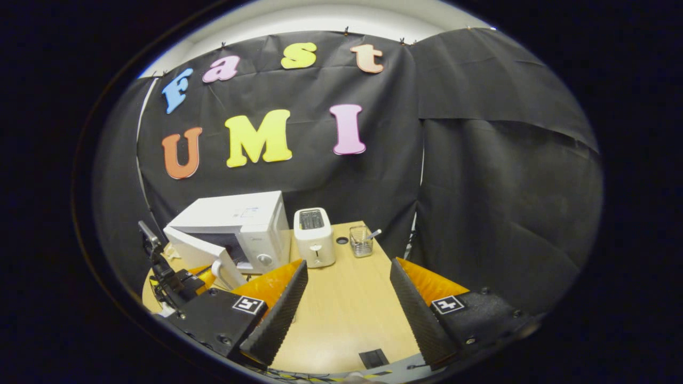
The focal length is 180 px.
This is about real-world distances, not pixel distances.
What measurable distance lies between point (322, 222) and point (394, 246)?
762 millimetres

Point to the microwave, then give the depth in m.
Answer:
(239, 221), 0.419 m

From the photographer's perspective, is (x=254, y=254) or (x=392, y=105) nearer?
(x=254, y=254)

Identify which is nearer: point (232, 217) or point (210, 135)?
point (232, 217)

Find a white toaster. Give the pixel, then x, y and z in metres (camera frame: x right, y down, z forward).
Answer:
(315, 238), at (-0.090, 0.148, 0.508)

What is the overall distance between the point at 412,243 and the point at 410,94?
1.163 metres

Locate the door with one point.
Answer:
(195, 248)

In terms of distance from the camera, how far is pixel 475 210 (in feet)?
1.928

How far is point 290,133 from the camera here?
30.62 inches

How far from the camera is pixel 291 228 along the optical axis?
89.4 cm

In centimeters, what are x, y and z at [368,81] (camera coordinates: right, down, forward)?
(13.9, -72.7, 74.0)

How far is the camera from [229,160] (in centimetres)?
73.0

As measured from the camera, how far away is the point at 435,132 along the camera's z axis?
74.3 cm

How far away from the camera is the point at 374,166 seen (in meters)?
0.908

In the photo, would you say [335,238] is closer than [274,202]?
No

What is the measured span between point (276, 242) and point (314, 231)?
129mm

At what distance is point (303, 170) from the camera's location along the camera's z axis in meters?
0.837

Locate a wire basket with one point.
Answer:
[361,241]

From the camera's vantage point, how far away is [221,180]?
29.14 inches

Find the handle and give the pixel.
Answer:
(223, 273)

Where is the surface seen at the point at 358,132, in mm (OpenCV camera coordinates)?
(77, -376, 827)

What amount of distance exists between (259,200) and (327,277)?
0.396 meters
